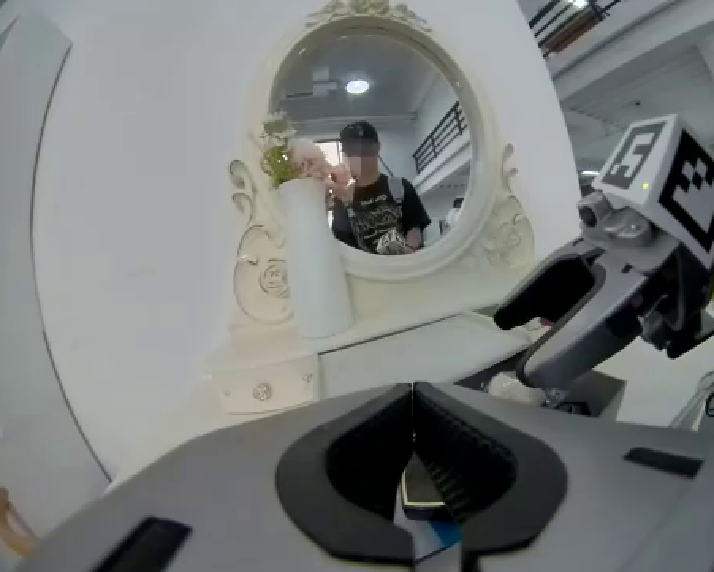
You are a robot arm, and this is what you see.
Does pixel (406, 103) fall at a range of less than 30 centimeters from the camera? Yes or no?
No
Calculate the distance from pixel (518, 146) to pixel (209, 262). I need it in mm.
763
